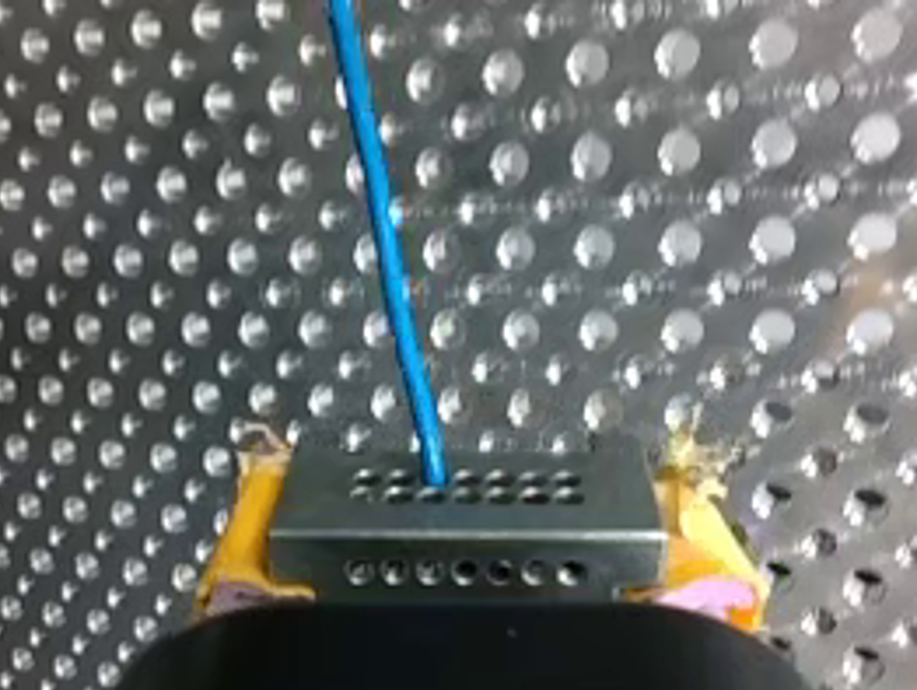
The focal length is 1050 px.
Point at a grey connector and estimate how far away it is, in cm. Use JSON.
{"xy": [456, 544], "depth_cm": 10.8}
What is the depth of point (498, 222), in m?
0.252
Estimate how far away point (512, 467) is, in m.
0.120
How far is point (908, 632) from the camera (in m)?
0.243
